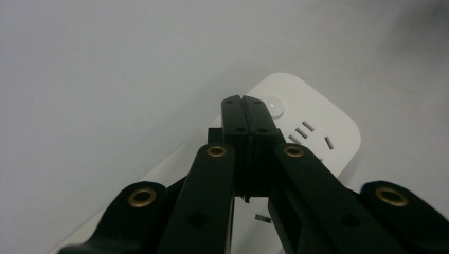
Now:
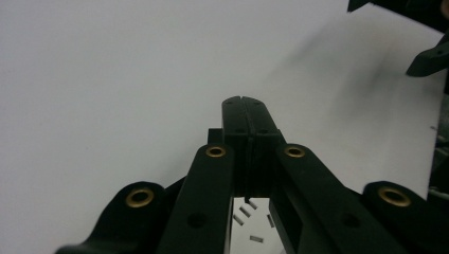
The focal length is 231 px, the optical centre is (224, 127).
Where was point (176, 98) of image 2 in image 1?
[212, 29]
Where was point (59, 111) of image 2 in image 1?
[90, 38]
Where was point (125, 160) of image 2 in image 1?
[163, 88]
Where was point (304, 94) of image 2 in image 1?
[350, 30]
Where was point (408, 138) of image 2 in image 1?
out of view
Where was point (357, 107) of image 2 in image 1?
[410, 45]
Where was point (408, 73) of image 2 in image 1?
moved
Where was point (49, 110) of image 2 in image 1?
[79, 37]
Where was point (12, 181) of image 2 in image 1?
[51, 103]
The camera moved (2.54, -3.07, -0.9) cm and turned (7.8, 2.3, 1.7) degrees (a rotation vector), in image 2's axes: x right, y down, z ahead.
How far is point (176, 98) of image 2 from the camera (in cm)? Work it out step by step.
Same point in image 1: (212, 29)
Lens distortion: small
Without the rotation = (212, 29) rotated by (-7.8, -2.3, -1.7) degrees = (201, 65)
Disparity in y = 65 − 98 = -33 px
Pixels from centre = 65 − 127 = -62 px
Depth = (focal length × move down − pixels from centre × move ahead) ÷ disparity = (231 × (-3.07) − (-62) × (-0.9)) ÷ (-33) = (-709.17 − 55.8) ÷ (-33) = -764.97 ÷ (-33) = 23.2 cm
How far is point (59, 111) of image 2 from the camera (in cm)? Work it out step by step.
Same point in image 1: (90, 38)
Lens distortion: small
Without the rotation = (90, 38) rotated by (-7.8, -2.3, -1.7) degrees = (81, 75)
Disparity in y = 75 − 111 = -36 px
Pixels from centre = 75 − 127 = -52 px
Depth = (focal length × move down − pixels from centre × move ahead) ÷ disparity = (231 × (-3.07) − (-52) × (-0.9)) ÷ (-36) = (-709.17 − 46.8) ÷ (-36) = -755.97 ÷ (-36) = 21.0 cm
